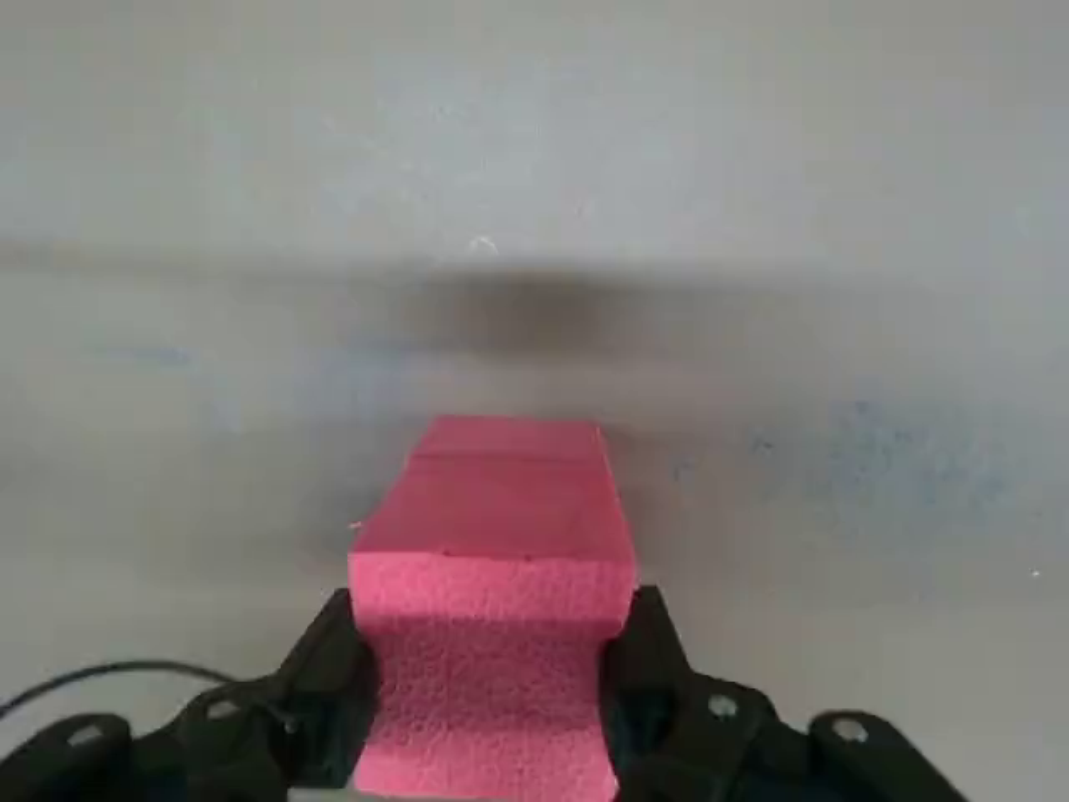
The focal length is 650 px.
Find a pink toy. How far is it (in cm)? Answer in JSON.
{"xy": [506, 575], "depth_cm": 12.1}
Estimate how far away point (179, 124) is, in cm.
22.3
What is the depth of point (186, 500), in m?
0.256
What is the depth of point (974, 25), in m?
0.213
